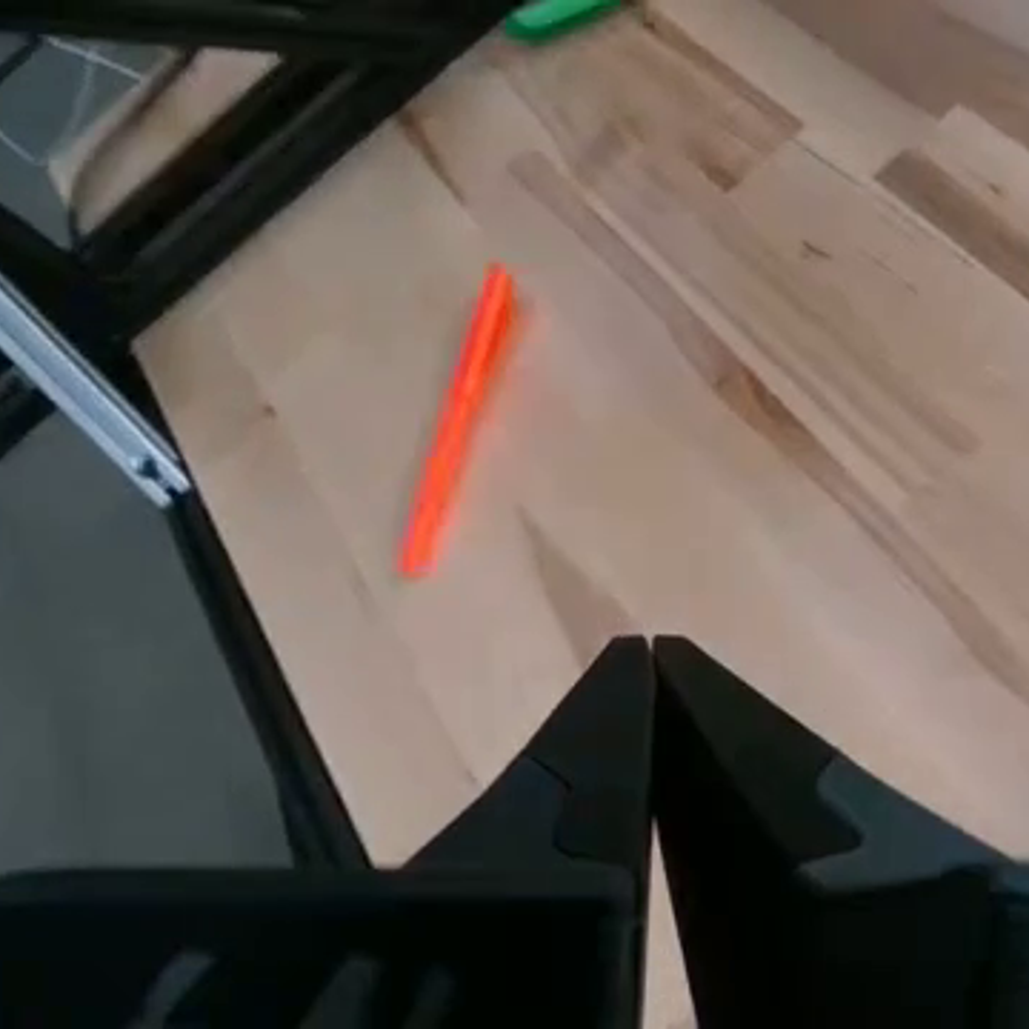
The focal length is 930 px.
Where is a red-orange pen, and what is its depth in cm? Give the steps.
Position in the image: (490, 318)
Edges: (407, 575), (507, 271)
Size in pixels = sqrt((507 - 407)**2 + (575 - 271)**2) = 320 px
Physical size ~ 13.9 cm
Distance from the camera = focal length * physical size / size in pixels = 930 * 13.9 / 320 = 40.4 cm
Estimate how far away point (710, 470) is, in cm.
35.4
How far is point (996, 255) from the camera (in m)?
0.34
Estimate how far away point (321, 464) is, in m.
0.43
